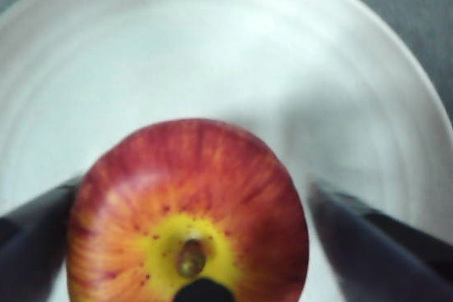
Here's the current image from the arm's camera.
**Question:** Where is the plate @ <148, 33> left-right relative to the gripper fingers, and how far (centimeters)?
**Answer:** My estimate is 2.3 centimeters left.

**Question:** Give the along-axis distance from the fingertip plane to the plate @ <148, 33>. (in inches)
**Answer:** 2.3 inches from the fingertips.

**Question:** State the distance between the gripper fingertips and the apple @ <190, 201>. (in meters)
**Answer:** It's 0.046 meters.

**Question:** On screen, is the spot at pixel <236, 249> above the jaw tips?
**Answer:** No.

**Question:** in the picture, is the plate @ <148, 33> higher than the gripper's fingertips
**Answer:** Yes.

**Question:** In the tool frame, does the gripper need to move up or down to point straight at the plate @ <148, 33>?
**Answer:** It's up.

